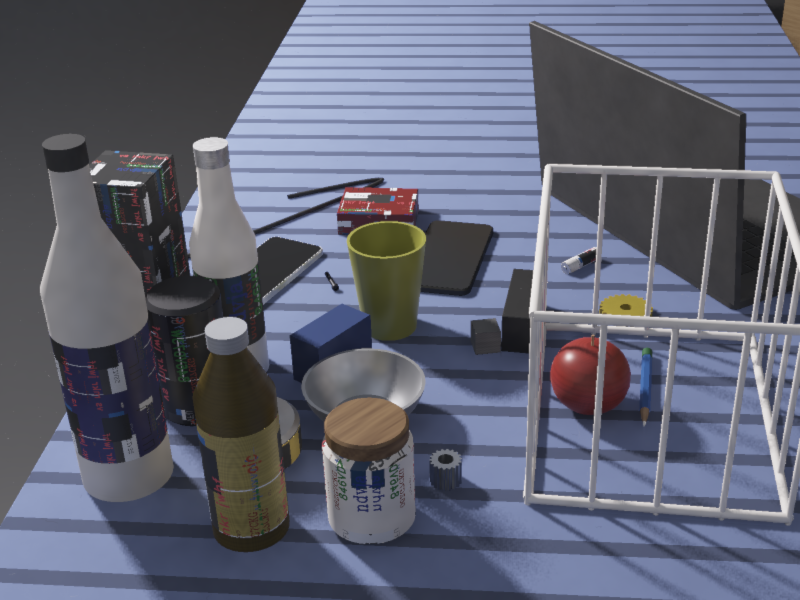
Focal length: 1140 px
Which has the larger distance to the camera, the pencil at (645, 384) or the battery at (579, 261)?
I'd go with the battery.
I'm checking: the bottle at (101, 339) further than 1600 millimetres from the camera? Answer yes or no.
No
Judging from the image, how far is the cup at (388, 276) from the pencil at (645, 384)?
About 259 millimetres apart.
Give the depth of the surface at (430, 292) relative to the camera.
The surface at (430, 292) sits about 1205 millimetres away.
